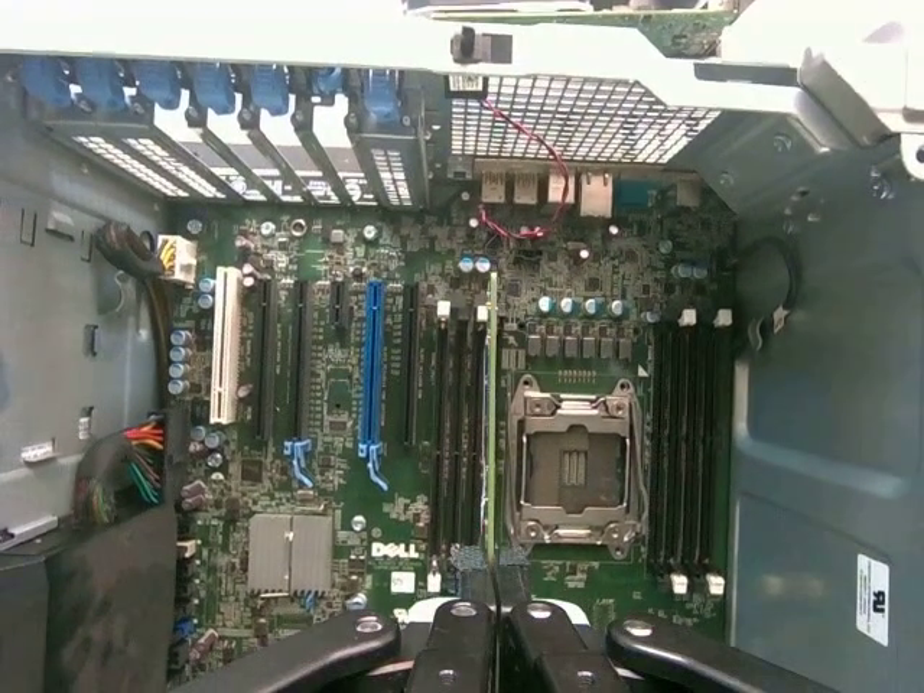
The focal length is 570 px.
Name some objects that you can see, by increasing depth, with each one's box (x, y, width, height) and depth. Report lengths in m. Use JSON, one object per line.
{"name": "multicolored cable bundle", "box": [74, 417, 91, 109], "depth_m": 0.274}
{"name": "white expansion slot", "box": [209, 267, 34, 157], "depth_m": 0.309}
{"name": "blue expansion slot", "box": [358, 280, 30, 211], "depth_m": 0.310}
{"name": "black RAM slot", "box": [254, 279, 25, 163], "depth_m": 0.315}
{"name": "black RAM slot", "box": [293, 282, 20, 158], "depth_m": 0.318}
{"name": "black RAM slot", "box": [401, 284, 19, 162], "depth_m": 0.319}
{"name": "black RAM slot", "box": [458, 323, 29, 223], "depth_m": 0.319}
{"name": "black RAM slot", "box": [448, 319, 24, 225], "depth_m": 0.320}
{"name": "black RAM slot", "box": [427, 321, 22, 235], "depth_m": 0.322}
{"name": "green computer motherboard", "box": [173, 188, 560, 493], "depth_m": 0.322}
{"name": "black RAM slot", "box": [702, 328, 31, 242], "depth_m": 0.325}
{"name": "black RAM slot", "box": [647, 326, 21, 246], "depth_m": 0.325}
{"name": "black RAM slot", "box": [683, 326, 29, 249], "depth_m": 0.326}

